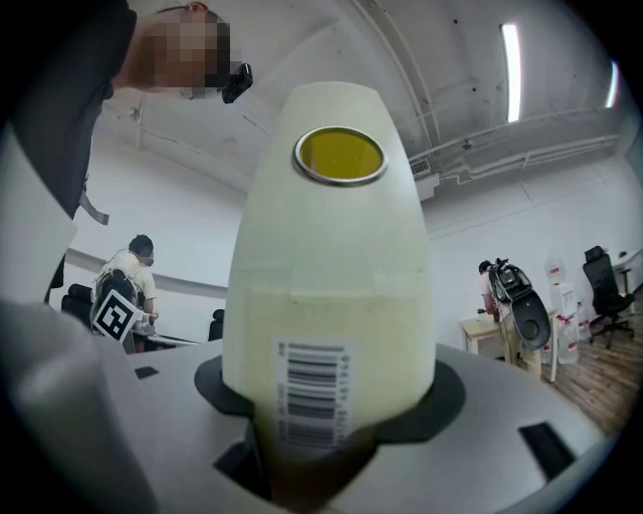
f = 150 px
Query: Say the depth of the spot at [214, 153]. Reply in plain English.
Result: In camera coordinates, the spot at [214, 153] has a depth of 1.6 m.
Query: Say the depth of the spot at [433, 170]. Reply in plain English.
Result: In camera coordinates, the spot at [433, 170] has a depth of 1.9 m.
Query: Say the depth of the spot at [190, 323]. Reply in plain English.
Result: In camera coordinates, the spot at [190, 323] has a depth of 1.4 m.
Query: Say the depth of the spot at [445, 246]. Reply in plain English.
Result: In camera coordinates, the spot at [445, 246] has a depth of 2.1 m.
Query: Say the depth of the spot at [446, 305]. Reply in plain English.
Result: In camera coordinates, the spot at [446, 305] has a depth of 1.9 m.
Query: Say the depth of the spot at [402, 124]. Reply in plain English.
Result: In camera coordinates, the spot at [402, 124] has a depth of 1.5 m.
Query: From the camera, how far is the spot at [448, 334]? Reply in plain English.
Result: The spot at [448, 334] appears at a camera distance of 1.8 m.
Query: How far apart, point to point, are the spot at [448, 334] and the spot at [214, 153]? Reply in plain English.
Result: The spot at [448, 334] and the spot at [214, 153] are 4.4 m apart.
